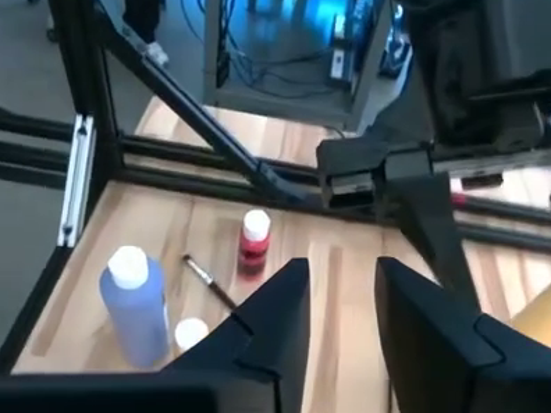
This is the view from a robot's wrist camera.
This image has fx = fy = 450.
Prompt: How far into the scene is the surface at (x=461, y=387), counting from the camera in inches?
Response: 2.5 inches

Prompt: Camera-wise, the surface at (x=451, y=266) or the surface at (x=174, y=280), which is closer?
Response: the surface at (x=451, y=266)

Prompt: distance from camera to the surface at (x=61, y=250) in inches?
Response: 21.3 inches

